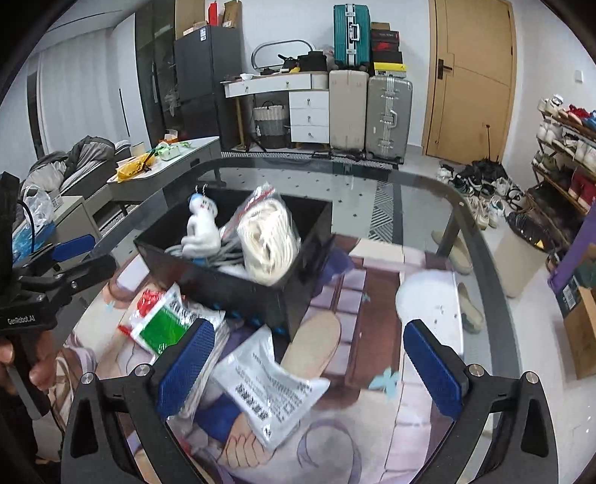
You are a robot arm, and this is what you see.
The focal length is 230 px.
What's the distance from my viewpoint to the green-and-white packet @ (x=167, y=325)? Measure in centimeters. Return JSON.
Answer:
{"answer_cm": 16.7}
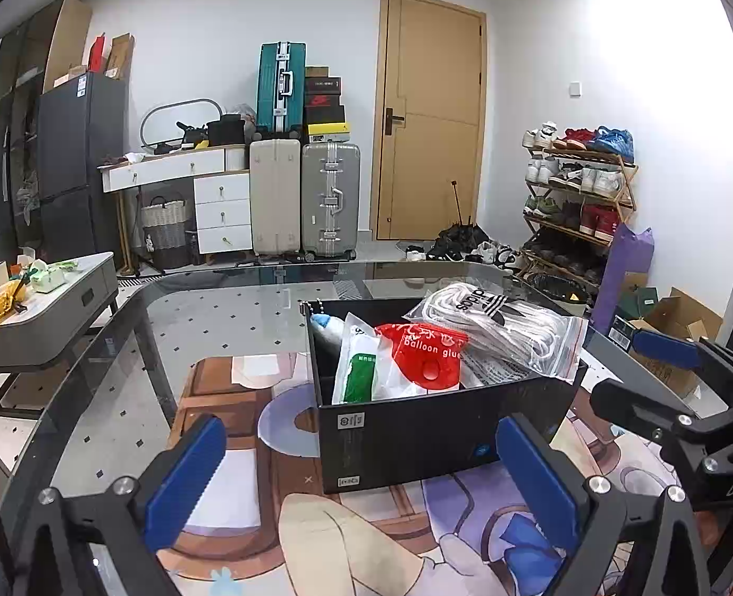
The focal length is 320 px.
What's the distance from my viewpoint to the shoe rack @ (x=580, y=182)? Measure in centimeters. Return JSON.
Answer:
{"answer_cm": 129.3}
